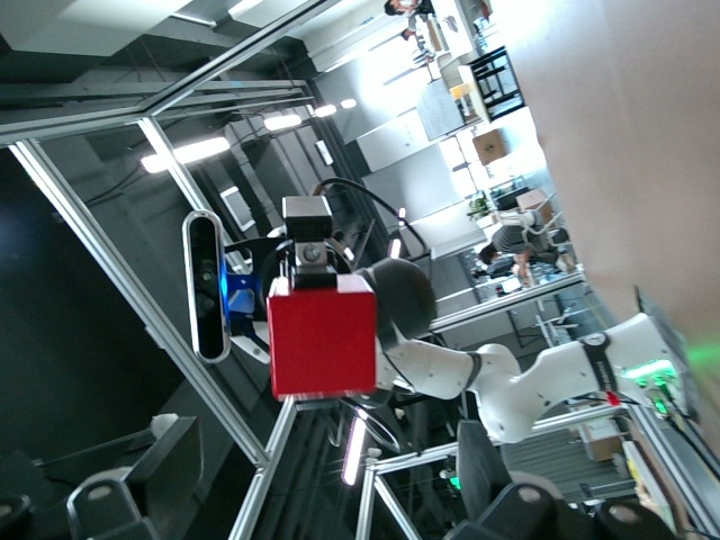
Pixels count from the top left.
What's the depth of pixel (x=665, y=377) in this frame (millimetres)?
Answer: Its depth is about 811 mm.
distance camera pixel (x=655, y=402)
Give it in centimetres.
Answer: Roughly 84 cm.
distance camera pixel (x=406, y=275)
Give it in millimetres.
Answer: The camera is 453 mm from pixel (x=406, y=275).
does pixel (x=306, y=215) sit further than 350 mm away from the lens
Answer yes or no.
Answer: no
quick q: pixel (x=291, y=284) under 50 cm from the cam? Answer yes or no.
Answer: yes
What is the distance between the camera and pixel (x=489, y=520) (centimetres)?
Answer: Close to 9 cm.
